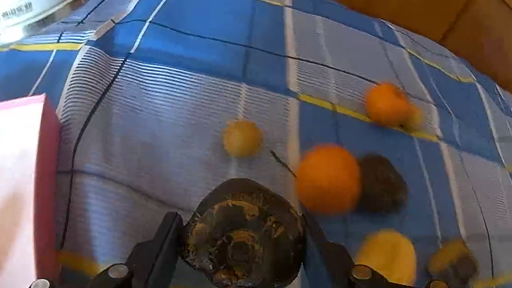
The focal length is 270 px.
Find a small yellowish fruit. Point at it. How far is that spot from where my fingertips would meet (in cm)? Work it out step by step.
Where the fingertips would meet: pixel (238, 217), depth ≈ 13.1 cm
Small yellowish fruit: pixel (241, 136), depth ≈ 16.1 cm
Ahead = object depth − fingertip depth = 16.1 − 13.1 = 3.0 cm
Right of the fingertips ≈ 0.2 cm
Down from the fingertips ≈ -4.1 cm
Distance = √(ahead² + right² + down²) = √(3.0² + 0.2² + (-4.1)²) = 5.1 cm
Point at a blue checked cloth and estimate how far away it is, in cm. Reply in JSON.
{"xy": [170, 53], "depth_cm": 20.9}
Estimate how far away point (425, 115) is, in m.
0.25
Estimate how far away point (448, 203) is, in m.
0.19
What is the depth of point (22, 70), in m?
0.18
